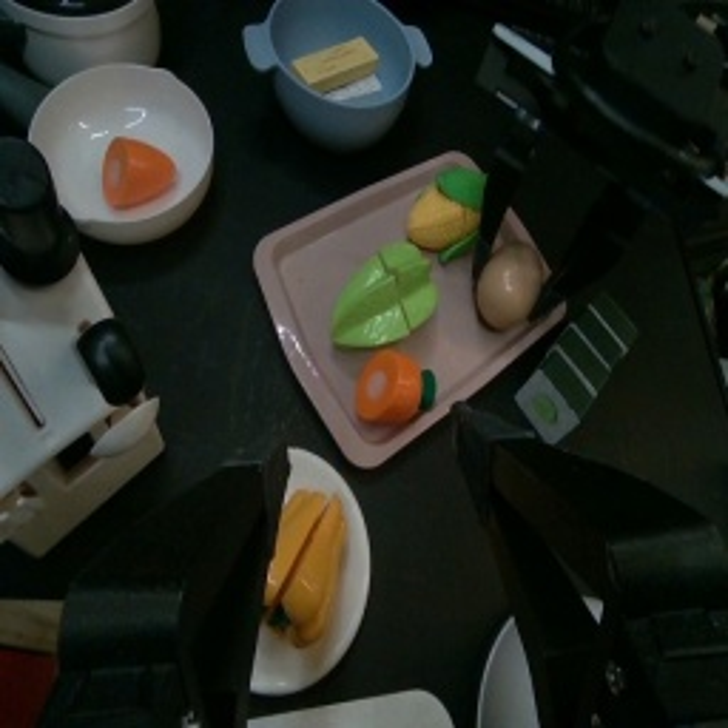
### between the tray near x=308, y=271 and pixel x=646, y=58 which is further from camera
The tray near x=308, y=271

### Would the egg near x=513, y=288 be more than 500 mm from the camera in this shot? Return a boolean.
False

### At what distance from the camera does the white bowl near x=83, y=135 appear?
32.4 cm

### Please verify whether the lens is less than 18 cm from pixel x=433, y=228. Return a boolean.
False

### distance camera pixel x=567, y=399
29.4 cm

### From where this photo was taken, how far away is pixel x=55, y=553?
23.8 cm

